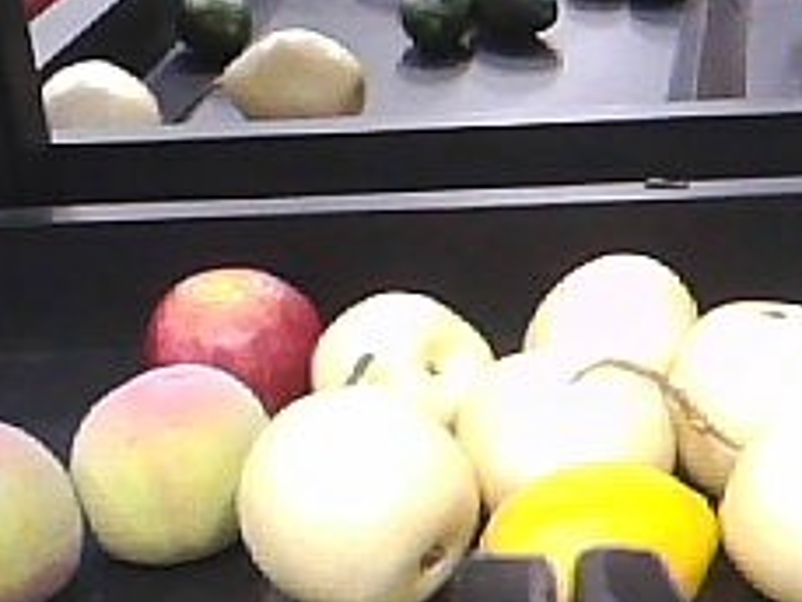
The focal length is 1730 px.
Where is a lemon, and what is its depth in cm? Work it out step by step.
Location: (600, 516)
Endpoints: (488, 549), (717, 518)
Size in pixels = √((717 − 488)² + (549 − 518)²) = 231 px
True size ≈ 8.0 cm
Distance = focal length × true size / size in pixels = 1730 × 8.0 / 231 = 59.9 cm
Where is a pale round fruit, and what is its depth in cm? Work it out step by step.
Location: (355, 498)
Endpoints: (274, 585), (437, 422)
Size in pixels = √((437 − 274)² + (585 − 422)²) = 231 px
True size ≈ 8.0 cm
Distance = focal length × true size / size in pixels = 1730 × 8.0 / 231 = 59.9 cm
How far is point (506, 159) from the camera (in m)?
0.922
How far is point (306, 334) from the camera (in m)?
0.752
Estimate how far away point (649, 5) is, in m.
1.408
